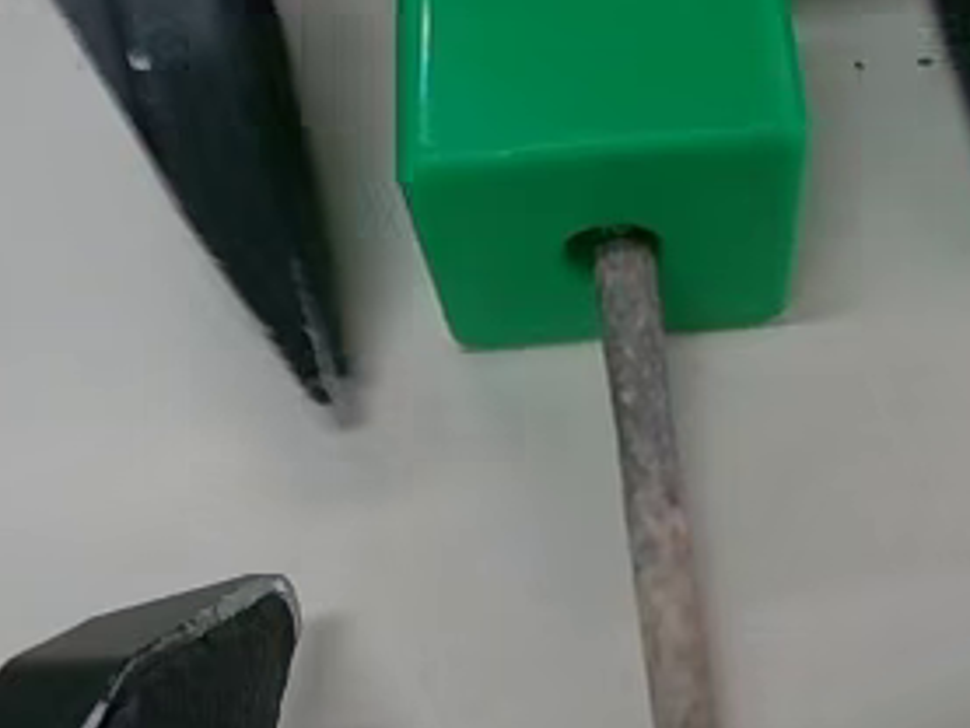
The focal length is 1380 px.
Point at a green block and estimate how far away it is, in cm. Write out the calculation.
Pixel: (593, 12)
Edge pixels: (401, 101), (795, 69)
Apparent size = sqrt((795 - 401)^2 + (101 - 69)^2) = 395 px
Physical size: about 2.8 cm
Distance = focal length * physical size / apparent size = 1380 * 2.8 / 395 = 9.8 cm
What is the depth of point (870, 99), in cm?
12.7
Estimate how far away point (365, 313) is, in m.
0.122
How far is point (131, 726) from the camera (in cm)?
7.2
